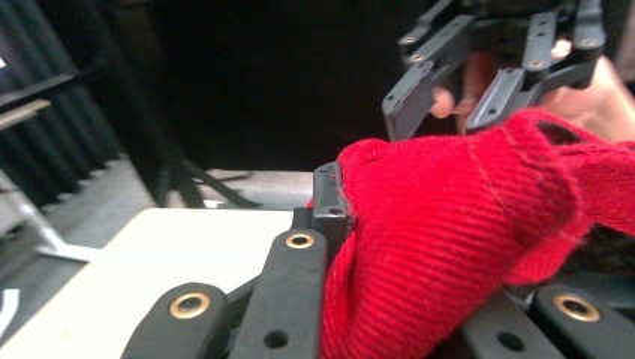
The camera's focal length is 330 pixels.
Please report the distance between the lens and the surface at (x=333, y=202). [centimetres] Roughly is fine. Close to 10 centimetres.
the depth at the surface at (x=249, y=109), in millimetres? Looks like 1370 millimetres.
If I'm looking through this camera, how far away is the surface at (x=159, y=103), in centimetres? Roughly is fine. Close to 149 centimetres.
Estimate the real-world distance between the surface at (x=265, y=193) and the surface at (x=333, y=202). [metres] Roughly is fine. Just about 1.72 metres.
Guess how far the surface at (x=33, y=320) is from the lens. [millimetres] Depth: 476 millimetres.
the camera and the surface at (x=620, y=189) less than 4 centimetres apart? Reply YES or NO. NO
